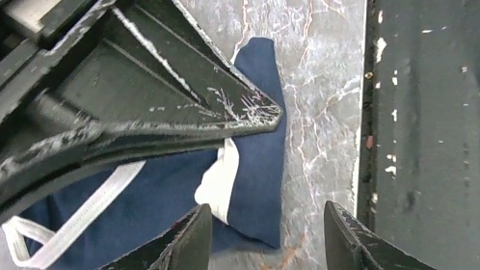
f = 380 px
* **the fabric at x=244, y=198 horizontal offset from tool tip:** Left: 11 millimeters
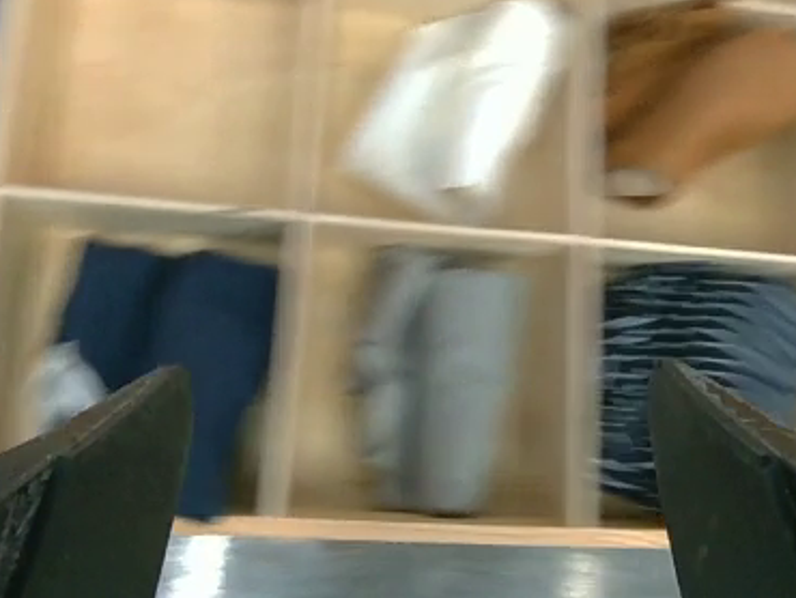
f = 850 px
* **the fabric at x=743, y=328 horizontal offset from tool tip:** Right: 127 millimeters
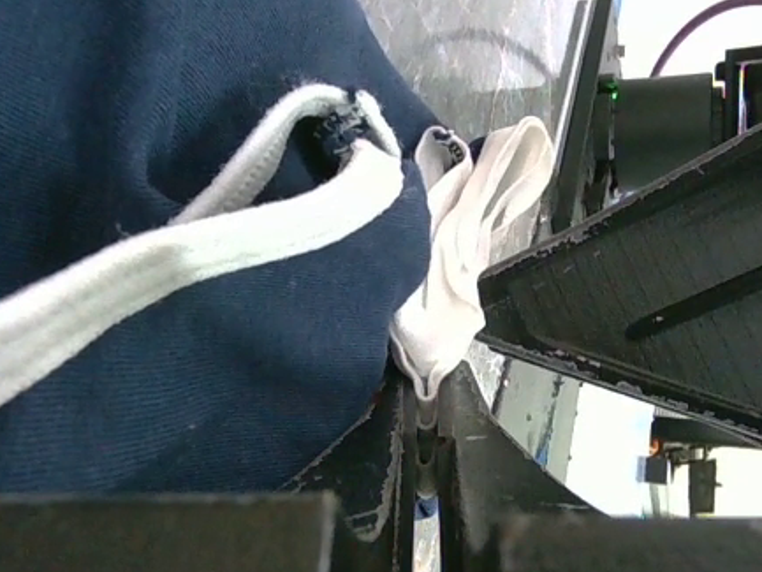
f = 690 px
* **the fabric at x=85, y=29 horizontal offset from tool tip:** Left: 38 millimeters
